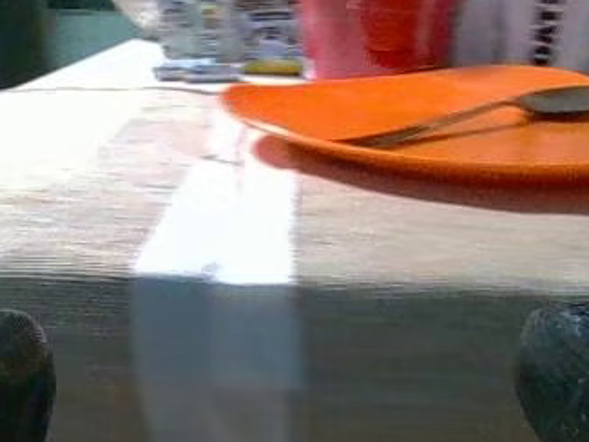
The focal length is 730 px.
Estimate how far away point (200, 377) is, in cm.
19.7
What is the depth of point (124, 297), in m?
0.191
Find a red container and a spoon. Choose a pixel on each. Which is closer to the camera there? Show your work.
Red container: pixel (385, 13), depth ≈ 46.2 cm
Spoon: pixel (568, 100), depth ≈ 37.3 cm
Comparison: 37.3 < 46.2
Answer: spoon
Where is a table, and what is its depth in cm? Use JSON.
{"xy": [249, 390], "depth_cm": 19.7}
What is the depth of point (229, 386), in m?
0.197
